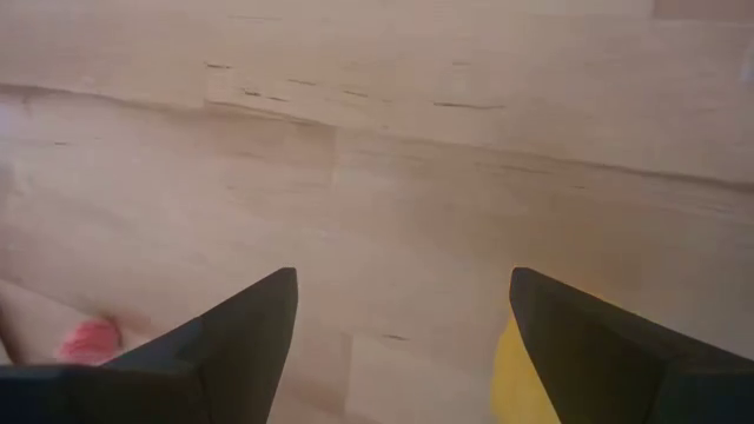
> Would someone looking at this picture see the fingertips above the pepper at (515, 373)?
yes
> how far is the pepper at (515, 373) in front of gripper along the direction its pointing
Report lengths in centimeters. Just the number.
2.4
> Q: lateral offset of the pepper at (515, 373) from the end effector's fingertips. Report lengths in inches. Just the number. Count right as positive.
1.8
